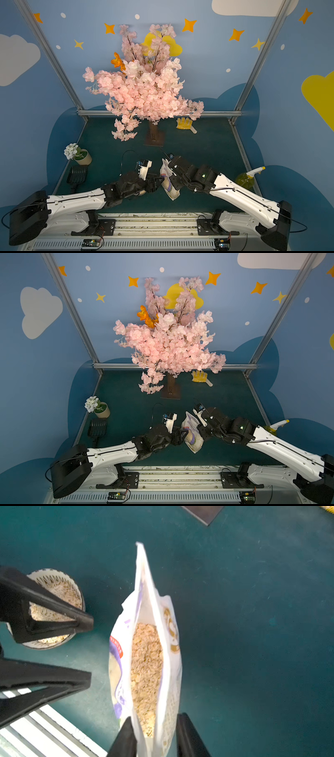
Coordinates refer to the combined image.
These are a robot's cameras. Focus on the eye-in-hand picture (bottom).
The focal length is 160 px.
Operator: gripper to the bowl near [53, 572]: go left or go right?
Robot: left
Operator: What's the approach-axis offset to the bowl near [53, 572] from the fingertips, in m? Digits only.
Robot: 0.201
